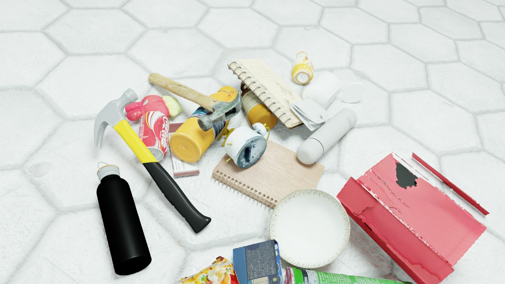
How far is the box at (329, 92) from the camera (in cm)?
98.1
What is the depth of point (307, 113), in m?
0.868
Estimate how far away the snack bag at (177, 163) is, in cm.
81.9
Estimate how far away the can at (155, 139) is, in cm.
79.5
